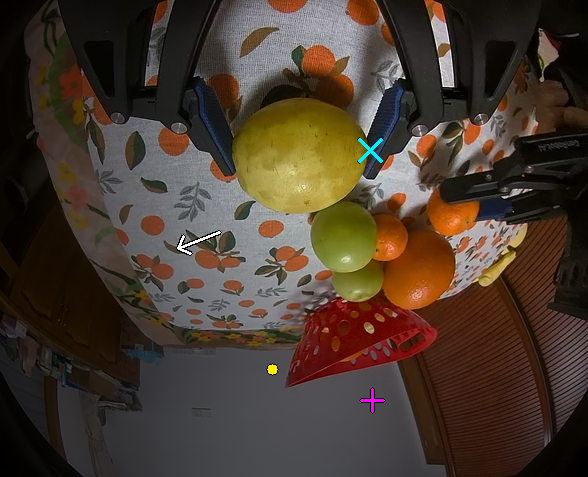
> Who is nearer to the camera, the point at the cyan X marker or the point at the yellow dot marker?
point at the cyan X marker
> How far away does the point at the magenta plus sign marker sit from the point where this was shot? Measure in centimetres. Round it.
169
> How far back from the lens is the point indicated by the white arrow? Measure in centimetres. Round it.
18
